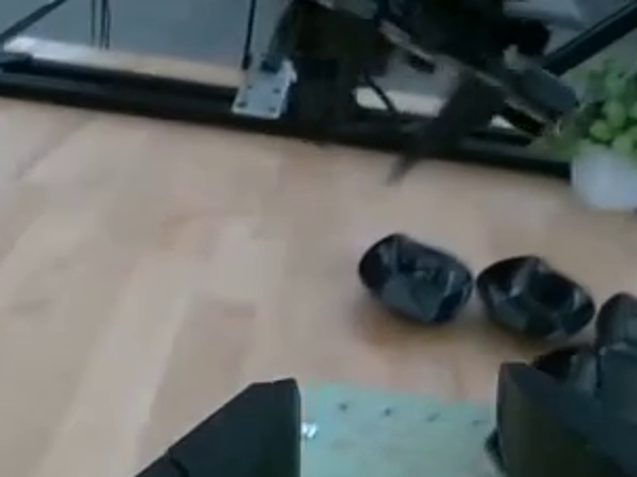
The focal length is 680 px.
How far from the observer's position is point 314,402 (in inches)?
9.37

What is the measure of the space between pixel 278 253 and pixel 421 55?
0.686 ft

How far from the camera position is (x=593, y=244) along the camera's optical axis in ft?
2.053

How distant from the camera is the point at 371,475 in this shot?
0.214 m

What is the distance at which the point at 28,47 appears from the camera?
82.5cm

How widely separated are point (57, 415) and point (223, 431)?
346 millimetres

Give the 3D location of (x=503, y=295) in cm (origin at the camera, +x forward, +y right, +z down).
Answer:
(49.8, 13.6, 4.2)

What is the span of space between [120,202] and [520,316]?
0.339m

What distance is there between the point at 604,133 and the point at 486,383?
29.4cm

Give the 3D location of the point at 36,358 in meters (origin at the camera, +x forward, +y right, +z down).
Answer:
(0.422, -0.175, 0.075)

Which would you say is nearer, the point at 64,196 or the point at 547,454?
the point at 547,454

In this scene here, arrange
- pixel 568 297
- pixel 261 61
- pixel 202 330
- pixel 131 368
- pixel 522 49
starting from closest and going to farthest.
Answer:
1. pixel 522 49
2. pixel 131 368
3. pixel 202 330
4. pixel 568 297
5. pixel 261 61

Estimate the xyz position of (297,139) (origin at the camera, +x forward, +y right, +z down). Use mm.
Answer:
(729, -22, -104)

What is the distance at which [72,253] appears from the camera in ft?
1.692

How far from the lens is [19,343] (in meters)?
0.431

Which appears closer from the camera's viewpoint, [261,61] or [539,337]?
[539,337]

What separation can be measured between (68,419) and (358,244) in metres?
0.278

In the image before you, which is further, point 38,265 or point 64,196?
point 64,196

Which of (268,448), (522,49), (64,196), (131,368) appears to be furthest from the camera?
(64,196)

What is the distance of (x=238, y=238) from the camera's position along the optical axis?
1.839 ft

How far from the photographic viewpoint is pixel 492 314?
1.642ft

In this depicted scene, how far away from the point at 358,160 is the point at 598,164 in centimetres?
23.4

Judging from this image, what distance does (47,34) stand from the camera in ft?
11.166
